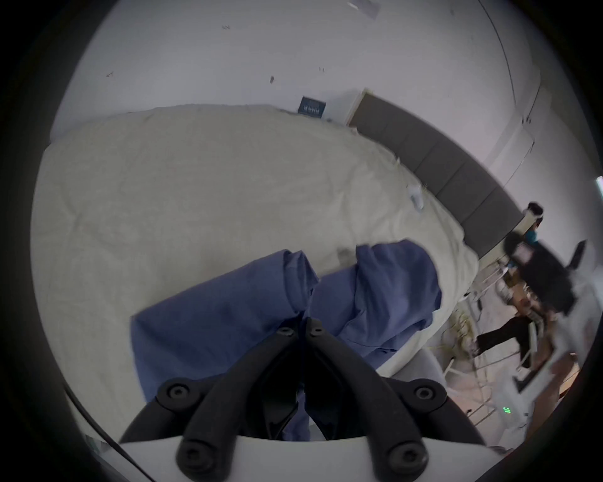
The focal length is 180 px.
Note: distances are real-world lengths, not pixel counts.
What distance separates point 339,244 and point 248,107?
0.778m

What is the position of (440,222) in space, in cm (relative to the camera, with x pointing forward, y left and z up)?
(48.6, -46.9, 6.4)

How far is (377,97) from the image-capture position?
0.748 meters

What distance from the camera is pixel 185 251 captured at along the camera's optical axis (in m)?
0.200

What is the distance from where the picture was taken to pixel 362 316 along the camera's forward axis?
175 millimetres

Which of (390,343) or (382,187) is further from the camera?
(382,187)

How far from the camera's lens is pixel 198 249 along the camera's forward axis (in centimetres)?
20.7

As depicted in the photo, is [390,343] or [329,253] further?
[329,253]

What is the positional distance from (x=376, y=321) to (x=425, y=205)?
0.535m

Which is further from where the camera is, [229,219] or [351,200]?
[351,200]

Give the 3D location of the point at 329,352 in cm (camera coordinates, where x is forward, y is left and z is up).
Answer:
(6.9, -1.2, -5.0)

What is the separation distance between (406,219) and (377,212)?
109 millimetres

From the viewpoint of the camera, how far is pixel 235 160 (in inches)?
13.31

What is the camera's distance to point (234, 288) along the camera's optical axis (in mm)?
111

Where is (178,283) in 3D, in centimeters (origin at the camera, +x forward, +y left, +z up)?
(17.4, 14.6, -5.0)

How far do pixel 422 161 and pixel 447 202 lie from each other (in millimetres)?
216

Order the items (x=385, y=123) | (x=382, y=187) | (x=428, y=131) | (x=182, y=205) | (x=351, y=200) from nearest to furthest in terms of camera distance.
(x=182, y=205) → (x=351, y=200) → (x=382, y=187) → (x=428, y=131) → (x=385, y=123)

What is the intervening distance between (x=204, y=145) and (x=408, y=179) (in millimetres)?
677

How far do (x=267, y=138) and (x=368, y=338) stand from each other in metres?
0.514

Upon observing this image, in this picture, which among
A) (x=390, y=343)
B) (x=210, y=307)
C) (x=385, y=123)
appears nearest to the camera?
(x=210, y=307)

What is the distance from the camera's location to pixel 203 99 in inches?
26.25

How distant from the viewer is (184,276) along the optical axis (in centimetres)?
18.2

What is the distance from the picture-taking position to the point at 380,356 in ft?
0.562
